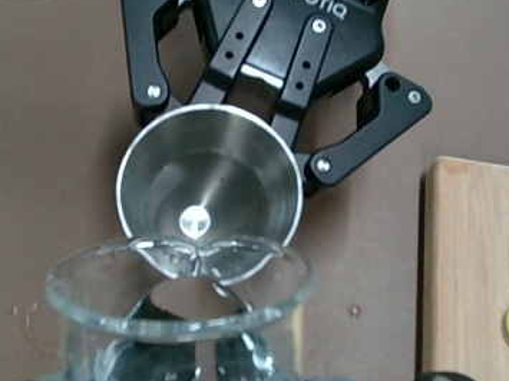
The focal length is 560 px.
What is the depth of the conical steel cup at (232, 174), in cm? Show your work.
Actual size ≈ 5.8 cm
Edges: (118, 174), (298, 174)
Size in the image = 298 − 118 = 180 px
Depth = focal length × actual size ÷ size in the image = 560 × 5.8 ÷ 180 = 18.0 cm
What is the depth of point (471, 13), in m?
0.351
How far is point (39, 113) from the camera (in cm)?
30.8
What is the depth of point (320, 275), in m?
0.272
